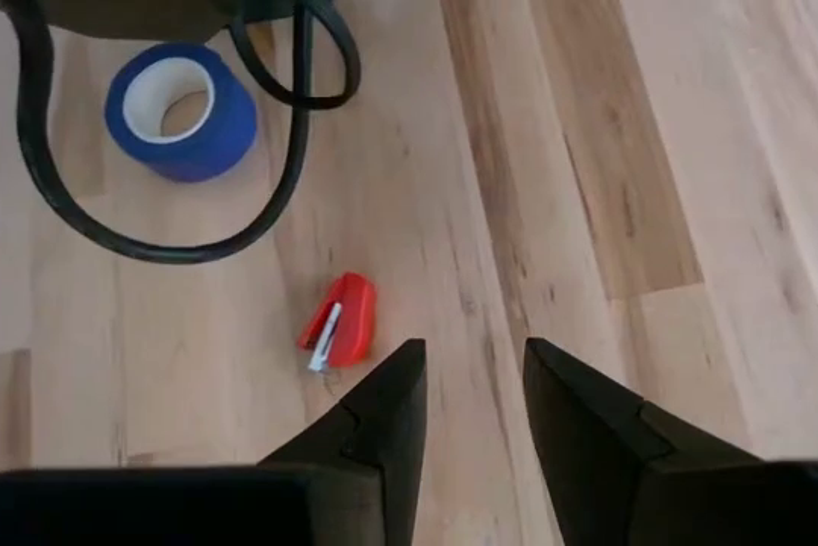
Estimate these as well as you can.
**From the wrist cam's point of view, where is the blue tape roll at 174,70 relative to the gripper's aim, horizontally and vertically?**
Left 135 mm, up 65 mm.

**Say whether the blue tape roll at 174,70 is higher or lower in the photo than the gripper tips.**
Higher.

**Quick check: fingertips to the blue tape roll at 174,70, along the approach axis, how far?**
155 mm.

